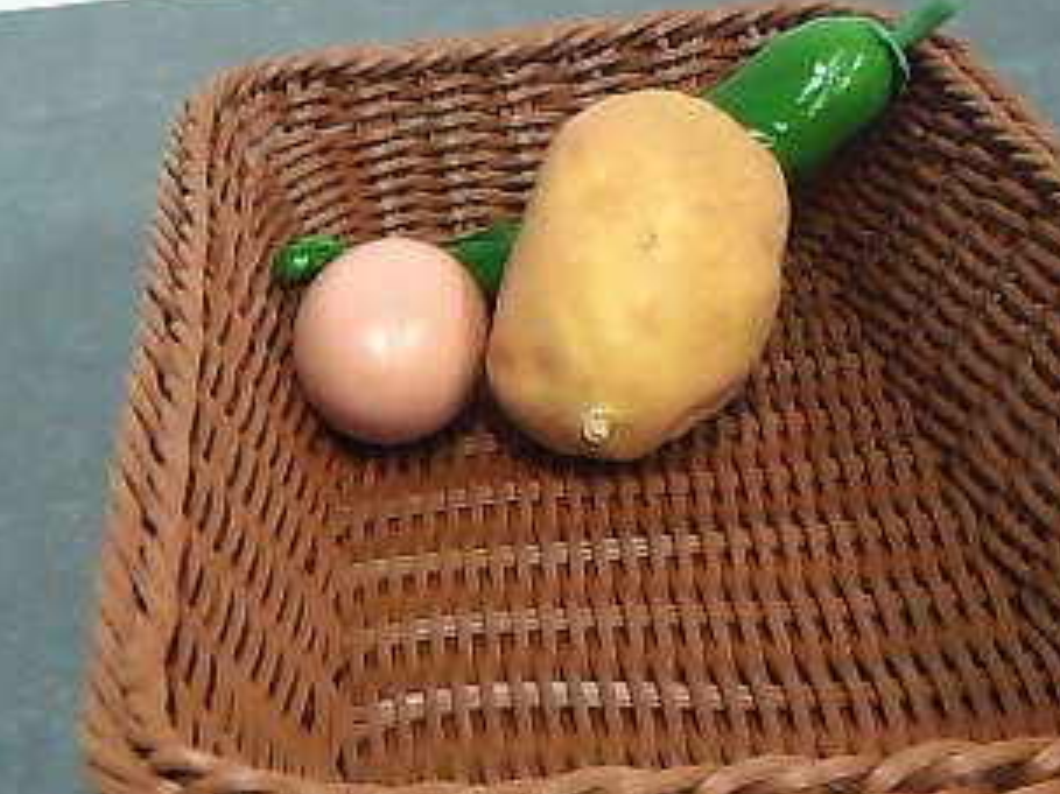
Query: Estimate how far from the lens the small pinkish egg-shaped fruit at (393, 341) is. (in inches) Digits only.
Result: 13.2
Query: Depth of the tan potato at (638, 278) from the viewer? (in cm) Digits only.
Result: 31.0
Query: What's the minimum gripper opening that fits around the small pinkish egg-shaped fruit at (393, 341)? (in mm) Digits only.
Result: 41
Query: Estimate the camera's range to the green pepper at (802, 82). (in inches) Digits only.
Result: 15.2
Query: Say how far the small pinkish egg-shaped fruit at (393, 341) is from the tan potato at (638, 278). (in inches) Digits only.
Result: 2.1
